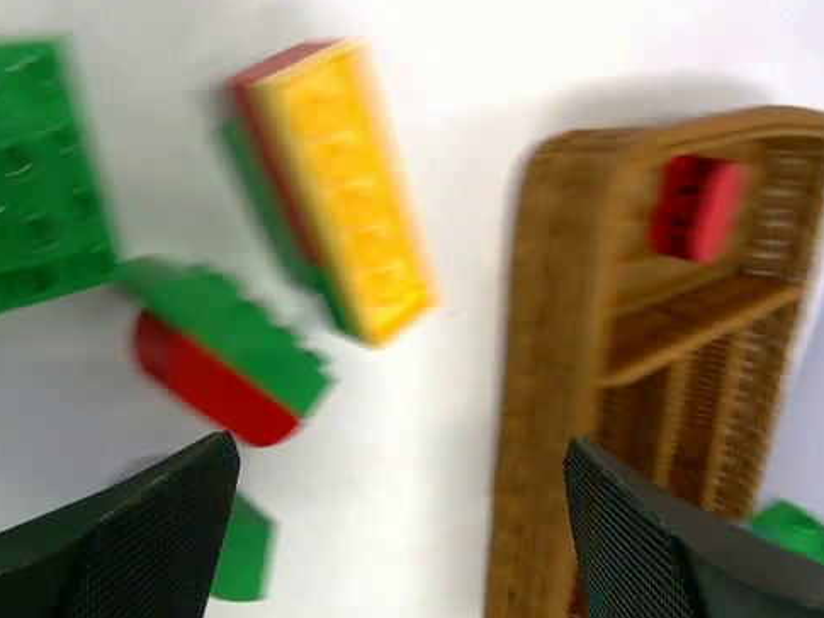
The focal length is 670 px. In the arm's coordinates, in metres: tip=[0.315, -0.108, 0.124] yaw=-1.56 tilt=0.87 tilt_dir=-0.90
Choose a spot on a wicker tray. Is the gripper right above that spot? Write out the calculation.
Wicker tray: pixel (651, 353)
Where the gripper would land: (211, 338)
Offset right in the image ≈ 0.241 m
Offset up in the image ≈ -0.062 m
Image right, in the arm's axes = (cos(yaw), sin(yaw)) = (cos(-1.56), sin(-1.56)) = (0.011, -1.000)
Image up, in the arm's axes = (-sin(yaw), cos(yaw)) = (1.000, 0.011)
Move = offset right × image right + offset up × image up = 0.241 × (0.011, -1.000) + (-0.062) × (1.000, 0.011) = (-0.059, -0.242) m
Target = tip + move = (0.315, -0.108) + (-0.059, -0.242) = (0.256, -0.350) m
Length of the move = √((-0.059)² + (-0.242)²) = 0.249 m
Lined up (within 0.02 m)? 0.249 ≥ 0.02, so no
